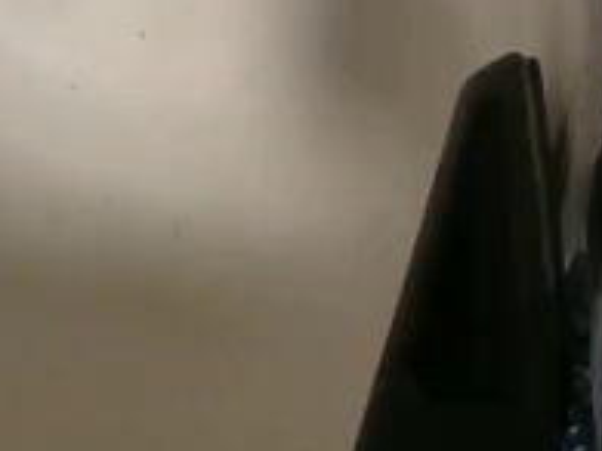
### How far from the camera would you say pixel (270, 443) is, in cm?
14.7

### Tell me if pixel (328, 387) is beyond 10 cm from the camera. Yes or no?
yes

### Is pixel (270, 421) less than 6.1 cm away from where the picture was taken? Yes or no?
no

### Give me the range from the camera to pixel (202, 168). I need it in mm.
173

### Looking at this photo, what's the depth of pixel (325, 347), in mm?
152

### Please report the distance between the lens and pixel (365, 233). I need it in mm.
156

